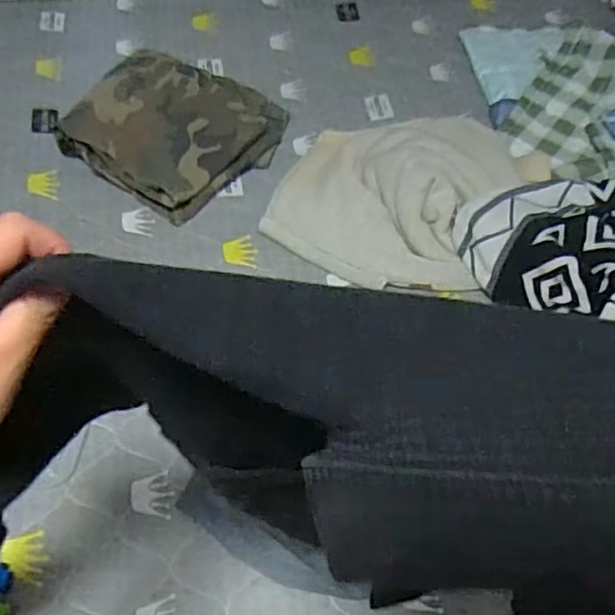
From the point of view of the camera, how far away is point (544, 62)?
135.6 cm

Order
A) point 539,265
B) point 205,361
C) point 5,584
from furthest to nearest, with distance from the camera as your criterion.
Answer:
point 539,265 > point 5,584 > point 205,361

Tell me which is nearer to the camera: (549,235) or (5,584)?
(5,584)

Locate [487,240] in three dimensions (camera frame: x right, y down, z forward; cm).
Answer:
(28.4, -10.6, 106.1)

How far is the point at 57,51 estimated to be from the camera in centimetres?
131.9

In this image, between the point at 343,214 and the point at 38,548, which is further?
the point at 343,214

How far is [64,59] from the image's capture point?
1308 mm

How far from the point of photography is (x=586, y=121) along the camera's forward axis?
128.1cm

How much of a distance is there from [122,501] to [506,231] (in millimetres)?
693

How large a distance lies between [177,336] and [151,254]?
880mm

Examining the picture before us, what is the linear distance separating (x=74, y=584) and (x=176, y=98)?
0.79 meters

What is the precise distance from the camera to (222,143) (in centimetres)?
116.4

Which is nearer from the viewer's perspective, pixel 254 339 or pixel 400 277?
pixel 254 339

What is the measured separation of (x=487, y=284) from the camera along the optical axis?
1.06 metres

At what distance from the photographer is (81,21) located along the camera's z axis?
4.467 feet

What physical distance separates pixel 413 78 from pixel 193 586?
1.02 metres

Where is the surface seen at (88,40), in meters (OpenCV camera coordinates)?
(-0.436, -0.531, 1.334)

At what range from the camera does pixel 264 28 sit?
1406 millimetres

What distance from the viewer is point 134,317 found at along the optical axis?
246 mm

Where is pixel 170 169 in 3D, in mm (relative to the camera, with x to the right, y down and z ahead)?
(-228, -229, 1116)

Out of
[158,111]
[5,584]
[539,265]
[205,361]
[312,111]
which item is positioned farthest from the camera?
[312,111]

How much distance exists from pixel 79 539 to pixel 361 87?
3.172 ft

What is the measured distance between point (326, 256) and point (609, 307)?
16.96 inches
